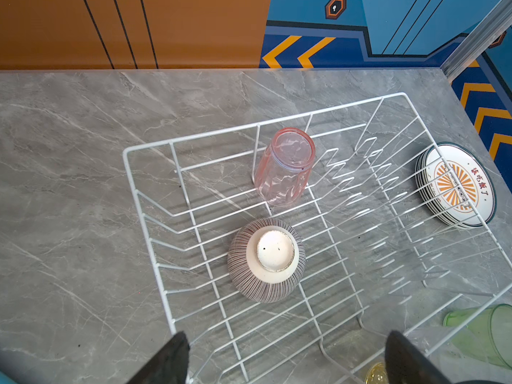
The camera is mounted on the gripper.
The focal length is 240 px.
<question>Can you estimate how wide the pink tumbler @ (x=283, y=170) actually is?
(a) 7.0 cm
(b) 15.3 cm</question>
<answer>(a) 7.0 cm</answer>
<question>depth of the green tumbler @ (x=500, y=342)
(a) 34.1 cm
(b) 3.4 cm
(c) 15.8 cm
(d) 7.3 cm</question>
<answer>(a) 34.1 cm</answer>
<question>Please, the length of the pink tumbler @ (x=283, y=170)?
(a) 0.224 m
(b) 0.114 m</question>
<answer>(b) 0.114 m</answer>
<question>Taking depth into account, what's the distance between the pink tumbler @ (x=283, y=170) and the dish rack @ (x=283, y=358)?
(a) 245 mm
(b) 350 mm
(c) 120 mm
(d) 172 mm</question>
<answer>(a) 245 mm</answer>
